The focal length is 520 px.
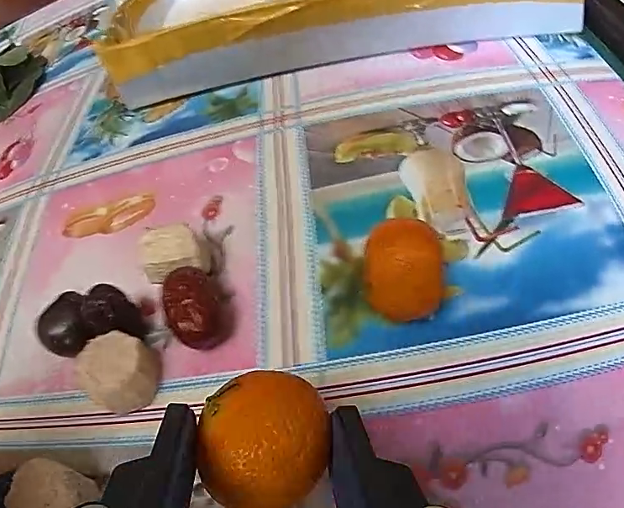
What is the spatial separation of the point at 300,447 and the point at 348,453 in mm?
12

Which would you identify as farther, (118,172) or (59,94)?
(59,94)

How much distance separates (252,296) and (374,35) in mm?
166

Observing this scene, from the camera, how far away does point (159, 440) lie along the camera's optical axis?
9.8 cm

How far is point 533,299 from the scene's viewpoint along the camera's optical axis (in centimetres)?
16.4

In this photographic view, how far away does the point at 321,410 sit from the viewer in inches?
4.51

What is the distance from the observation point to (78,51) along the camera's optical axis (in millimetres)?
412

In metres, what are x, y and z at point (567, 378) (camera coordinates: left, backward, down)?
(-0.081, -0.144, 0.037)

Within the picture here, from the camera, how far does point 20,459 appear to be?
16.4 cm

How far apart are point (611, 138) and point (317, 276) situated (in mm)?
149

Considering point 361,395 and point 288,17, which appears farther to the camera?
point 288,17

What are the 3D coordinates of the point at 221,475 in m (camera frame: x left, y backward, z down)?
(0.019, -0.105, 0.049)

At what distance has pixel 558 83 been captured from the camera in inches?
9.18

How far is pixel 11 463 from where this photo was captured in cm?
16.4

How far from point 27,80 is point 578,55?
0.42m

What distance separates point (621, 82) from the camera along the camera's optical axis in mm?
226

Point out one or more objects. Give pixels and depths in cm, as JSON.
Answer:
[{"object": "red date", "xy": [191, 309], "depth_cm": 17.1}, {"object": "round orange citrus", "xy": [262, 442], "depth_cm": 10.4}]

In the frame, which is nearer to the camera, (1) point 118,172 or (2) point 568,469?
(2) point 568,469
